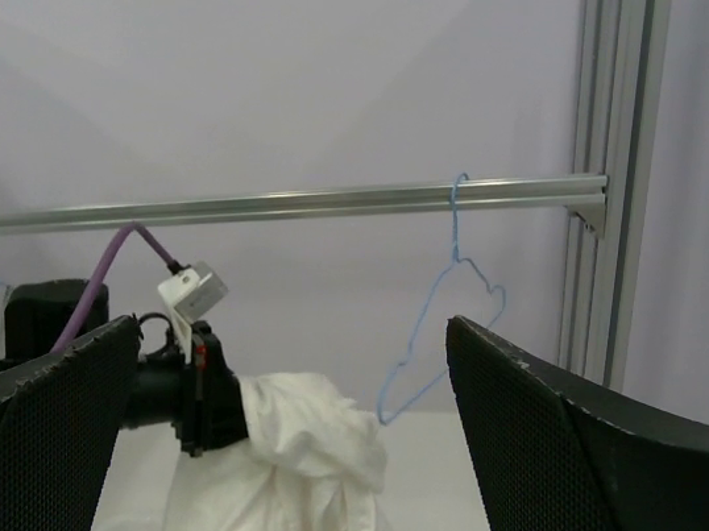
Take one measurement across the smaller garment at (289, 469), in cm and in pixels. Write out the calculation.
True size ~ 19.1 cm
Endpoints: (177, 469), (384, 469)
Apparent size = 384 - 177 = 207 px
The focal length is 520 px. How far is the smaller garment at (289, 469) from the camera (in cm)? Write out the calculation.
Distance from the camera = focal length * true size / apparent size = 520 * 19.1 / 207 = 48.0 cm
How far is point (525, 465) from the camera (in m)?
0.10
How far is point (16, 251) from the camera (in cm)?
104.8
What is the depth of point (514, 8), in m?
0.79
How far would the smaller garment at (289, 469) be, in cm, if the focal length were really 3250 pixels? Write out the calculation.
Distance from the camera = focal length * true size / apparent size = 3250 * 19.1 / 207 = 299.9 cm
